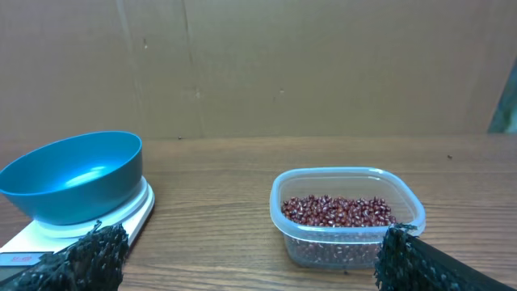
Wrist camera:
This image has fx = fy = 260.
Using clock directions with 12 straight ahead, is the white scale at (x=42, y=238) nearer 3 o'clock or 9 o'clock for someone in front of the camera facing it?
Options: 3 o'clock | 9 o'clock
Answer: 3 o'clock
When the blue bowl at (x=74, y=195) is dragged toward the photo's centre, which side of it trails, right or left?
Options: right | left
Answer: left
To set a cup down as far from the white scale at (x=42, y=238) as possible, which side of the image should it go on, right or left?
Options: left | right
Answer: right
